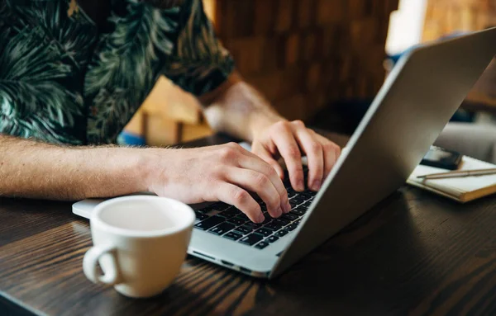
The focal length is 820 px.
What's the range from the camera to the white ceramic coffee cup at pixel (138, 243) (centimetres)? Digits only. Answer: 78.3
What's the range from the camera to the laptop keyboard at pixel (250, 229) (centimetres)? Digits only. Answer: 95.1
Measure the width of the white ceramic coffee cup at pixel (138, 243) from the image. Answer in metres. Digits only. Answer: 0.102
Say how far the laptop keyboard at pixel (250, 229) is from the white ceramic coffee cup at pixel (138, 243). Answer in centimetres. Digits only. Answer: 19.9
